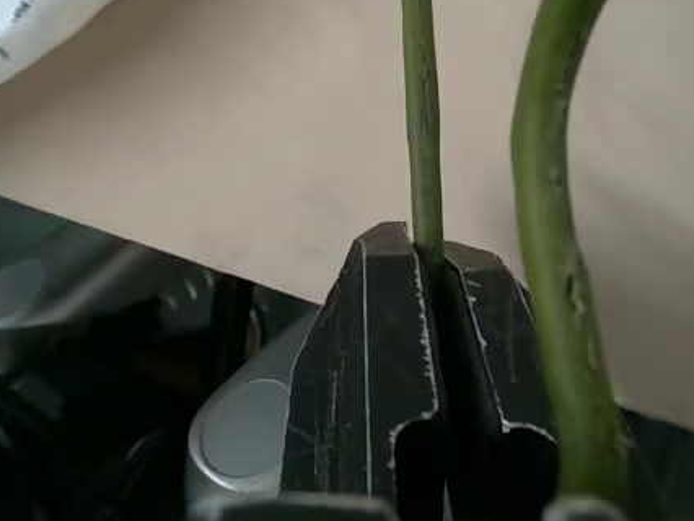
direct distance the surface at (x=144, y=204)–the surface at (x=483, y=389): 5.7 in
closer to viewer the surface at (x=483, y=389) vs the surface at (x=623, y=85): The surface at (x=483, y=389)
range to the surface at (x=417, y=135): 3.7 in
